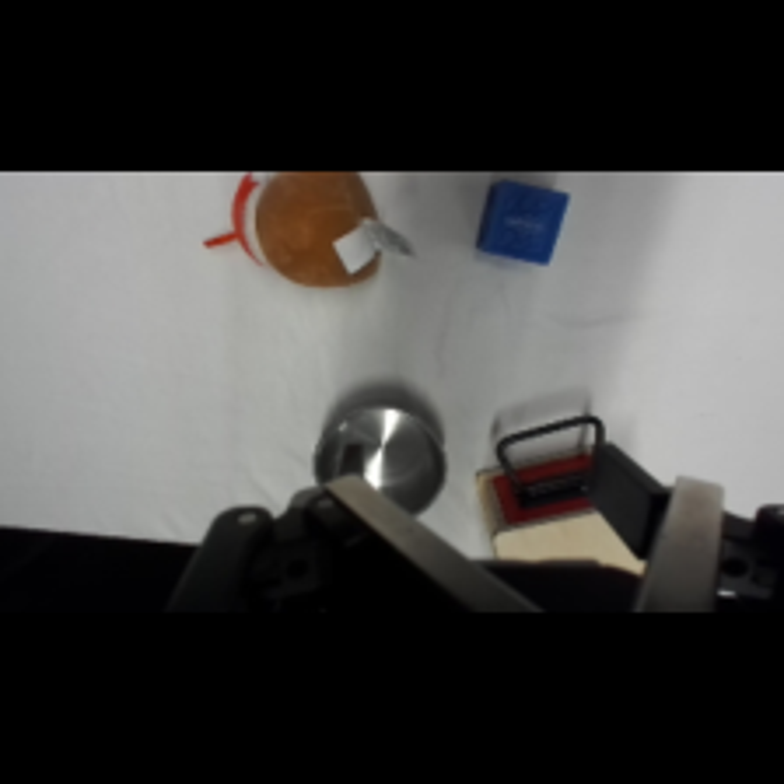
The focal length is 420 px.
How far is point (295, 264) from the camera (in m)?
0.341
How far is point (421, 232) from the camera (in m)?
0.391
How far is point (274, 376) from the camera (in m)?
0.444
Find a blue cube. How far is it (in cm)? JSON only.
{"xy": [519, 222], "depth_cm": 33.8}
